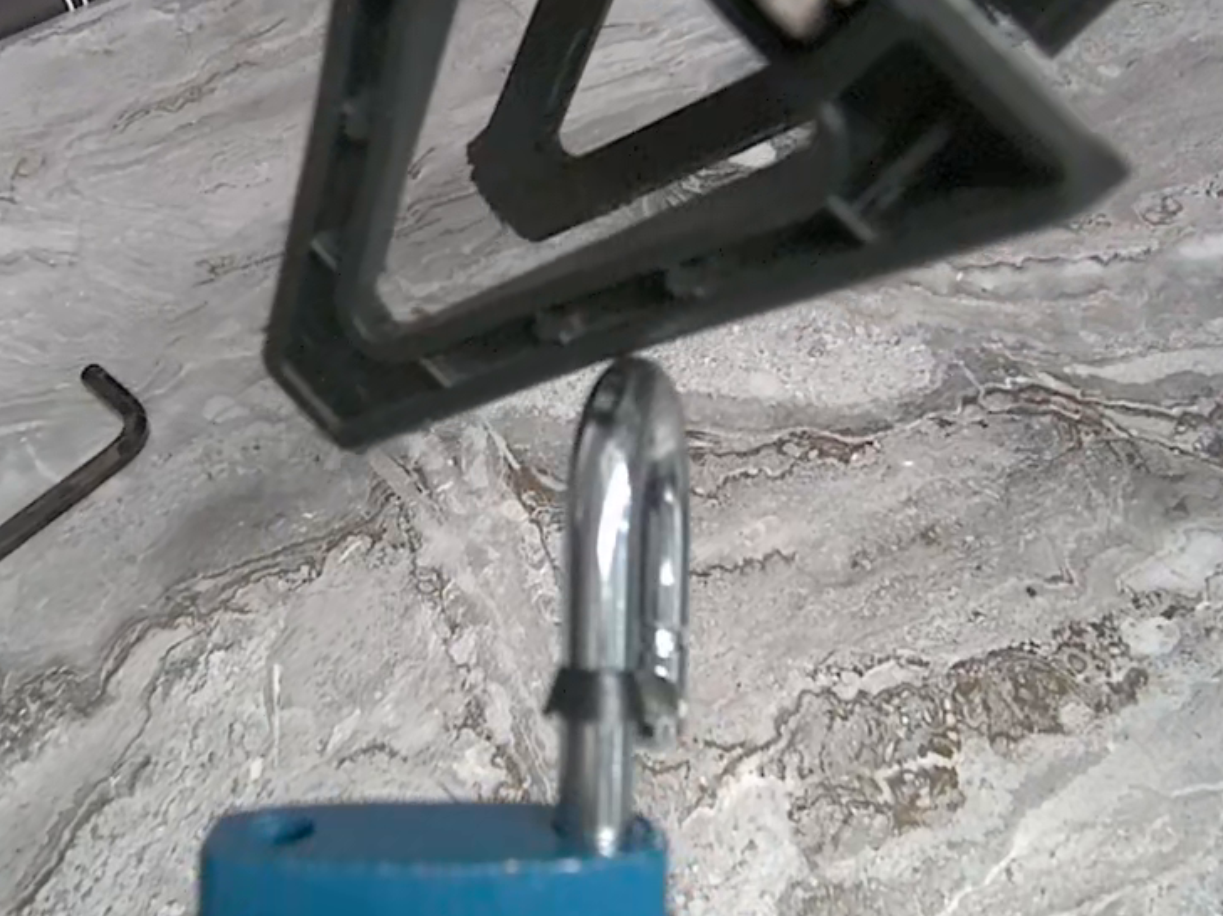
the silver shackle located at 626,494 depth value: 3.8 inches
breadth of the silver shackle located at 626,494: 0.4 inches
